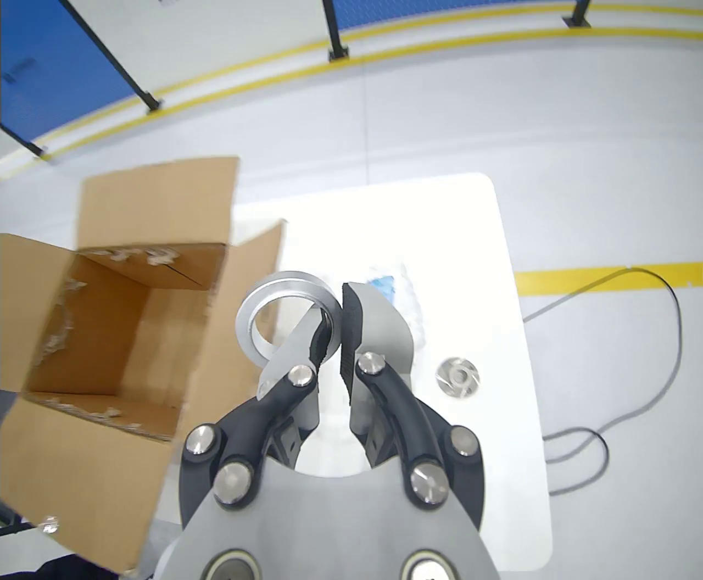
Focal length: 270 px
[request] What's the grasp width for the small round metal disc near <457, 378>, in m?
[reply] 0.057 meters
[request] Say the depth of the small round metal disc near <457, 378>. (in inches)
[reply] 14.7 inches
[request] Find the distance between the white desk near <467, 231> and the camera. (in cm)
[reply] 43.9 centimeters
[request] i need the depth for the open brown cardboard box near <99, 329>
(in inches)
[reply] 17.7 inches
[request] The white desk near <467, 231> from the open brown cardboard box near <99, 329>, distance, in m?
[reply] 0.652 meters
